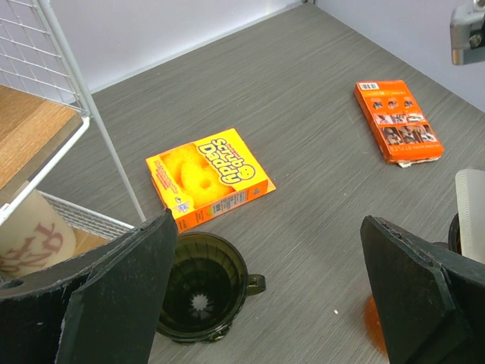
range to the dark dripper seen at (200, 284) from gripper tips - 270 mm
